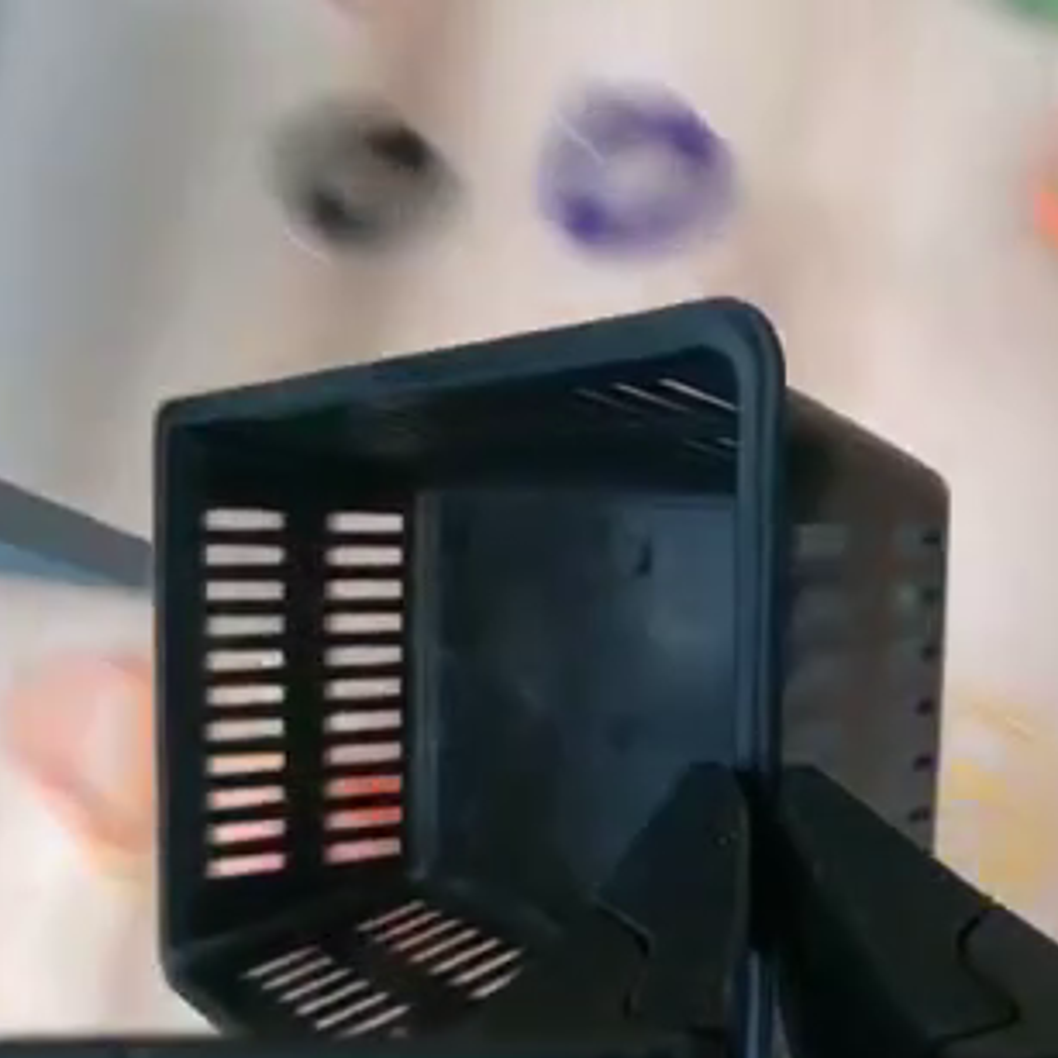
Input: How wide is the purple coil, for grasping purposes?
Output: 61 millimetres.
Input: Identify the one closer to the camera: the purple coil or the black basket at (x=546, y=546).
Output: The black basket.
